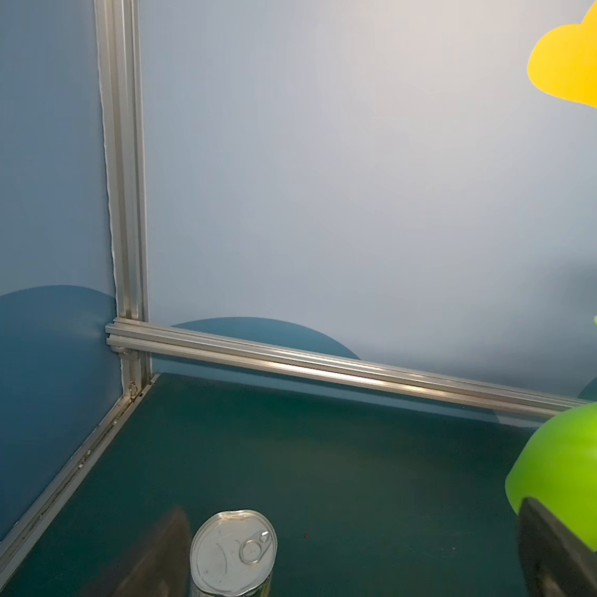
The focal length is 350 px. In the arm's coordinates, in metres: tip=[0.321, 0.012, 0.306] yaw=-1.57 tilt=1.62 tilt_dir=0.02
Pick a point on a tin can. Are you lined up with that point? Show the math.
Tin can: at (233, 549)
Where the gripper would land, going straight down: below the image
Gap right in the image ~ -0.052 m
Gap up in the image ~ 0.146 m
Image right, in the arm's axes = (cos(yaw), sin(yaw)) = (cos(-1.57), sin(-1.57)) = (0.001, -1.000)
Image up, in the arm's axes = (-sin(yaw), cos(yaw)) = (1.000, 0.001)
Move = gap right * image right + gap up * image up = -0.052 * (0.001, -1.000) + 0.146 * (1.000, 0.001) = (0.146, 0.052) m
Goal = tip + move = (0.321, 0.012) + (0.146, 0.052) = (0.467, 0.064) m
Distance to move = sqrt(0.146**2 + 0.052**2) = 0.155 m
Lined up (within 0.02 m)? 0.155 >= 0.02, so no
